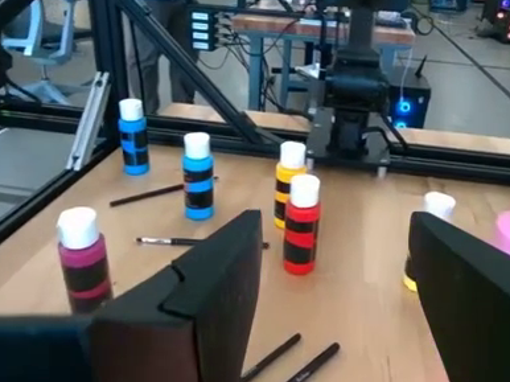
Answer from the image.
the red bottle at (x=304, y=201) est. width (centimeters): 3
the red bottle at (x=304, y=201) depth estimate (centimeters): 40
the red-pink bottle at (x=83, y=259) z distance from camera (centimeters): 33
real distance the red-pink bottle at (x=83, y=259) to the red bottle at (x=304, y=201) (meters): 0.19
